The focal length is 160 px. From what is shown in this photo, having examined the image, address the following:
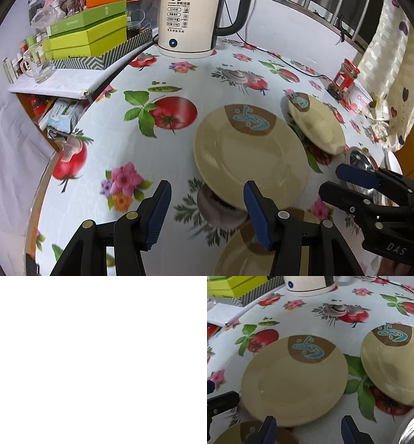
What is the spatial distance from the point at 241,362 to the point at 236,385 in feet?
0.162

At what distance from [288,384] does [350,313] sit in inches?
7.77

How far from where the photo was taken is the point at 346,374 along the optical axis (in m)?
0.189

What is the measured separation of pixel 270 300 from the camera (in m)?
0.420

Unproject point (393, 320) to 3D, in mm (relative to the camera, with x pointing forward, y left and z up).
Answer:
(279, -167, 84)

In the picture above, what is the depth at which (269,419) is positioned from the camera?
0.332 feet

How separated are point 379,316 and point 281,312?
8.63 inches

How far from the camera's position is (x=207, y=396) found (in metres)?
0.227

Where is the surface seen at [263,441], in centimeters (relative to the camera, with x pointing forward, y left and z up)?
(7.9, 2.7, -4.6)

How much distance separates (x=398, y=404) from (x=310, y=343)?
15.4 cm

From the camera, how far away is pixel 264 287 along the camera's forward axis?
0.462 metres

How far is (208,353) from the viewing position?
12.14 inches

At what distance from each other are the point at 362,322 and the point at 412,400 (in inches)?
6.91

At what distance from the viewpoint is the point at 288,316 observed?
33.6cm

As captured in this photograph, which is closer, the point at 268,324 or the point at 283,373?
the point at 283,373

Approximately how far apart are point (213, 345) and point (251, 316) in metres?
0.121

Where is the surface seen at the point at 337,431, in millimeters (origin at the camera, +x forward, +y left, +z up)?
(162, -31, -79)

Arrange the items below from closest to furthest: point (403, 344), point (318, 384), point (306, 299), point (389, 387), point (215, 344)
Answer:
point (389, 387) < point (318, 384) < point (403, 344) < point (215, 344) < point (306, 299)

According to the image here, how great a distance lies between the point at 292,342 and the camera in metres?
0.250

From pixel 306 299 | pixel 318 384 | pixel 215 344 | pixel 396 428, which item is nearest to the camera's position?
pixel 396 428

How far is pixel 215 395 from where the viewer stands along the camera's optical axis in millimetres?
227

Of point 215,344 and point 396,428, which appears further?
point 215,344

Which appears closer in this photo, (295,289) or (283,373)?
(283,373)
